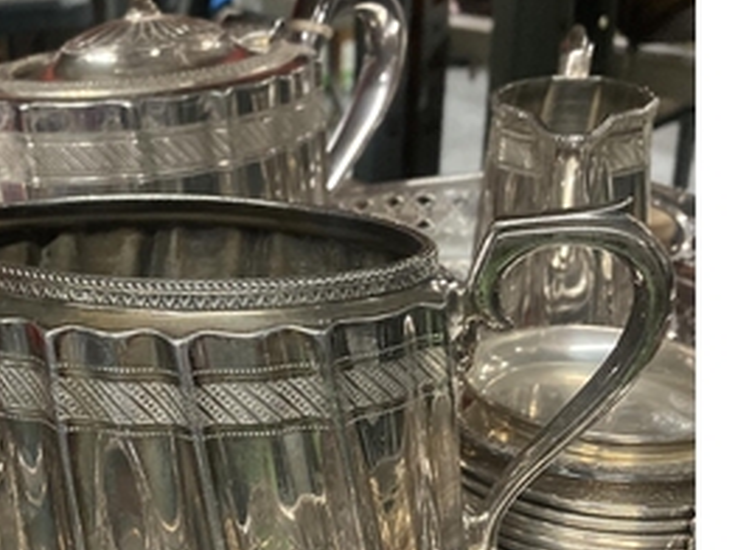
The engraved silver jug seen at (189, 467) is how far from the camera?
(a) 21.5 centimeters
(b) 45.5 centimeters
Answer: b
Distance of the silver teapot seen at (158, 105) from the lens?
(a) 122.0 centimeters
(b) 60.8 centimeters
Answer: b
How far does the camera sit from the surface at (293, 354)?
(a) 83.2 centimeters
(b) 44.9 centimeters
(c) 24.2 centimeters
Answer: b
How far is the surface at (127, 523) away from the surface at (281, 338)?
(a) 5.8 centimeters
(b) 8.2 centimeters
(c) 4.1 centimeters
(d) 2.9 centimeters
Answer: a
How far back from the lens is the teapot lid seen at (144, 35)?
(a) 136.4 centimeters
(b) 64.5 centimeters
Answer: b
